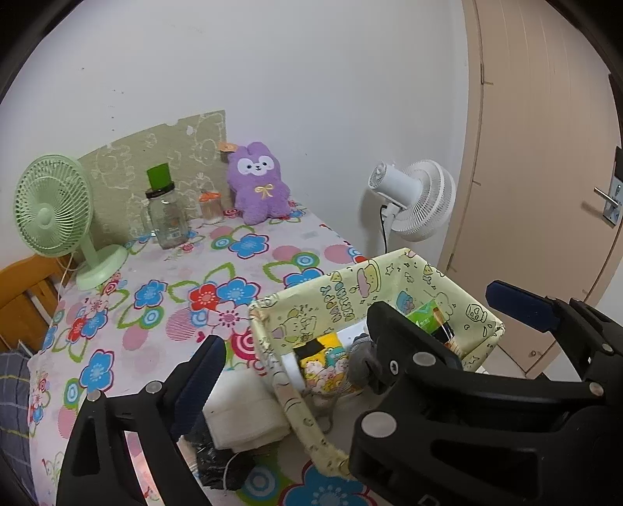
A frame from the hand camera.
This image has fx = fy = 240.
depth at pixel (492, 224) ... 89 cm
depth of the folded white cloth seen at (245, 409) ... 19 cm
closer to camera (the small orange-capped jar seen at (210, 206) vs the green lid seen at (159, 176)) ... the green lid
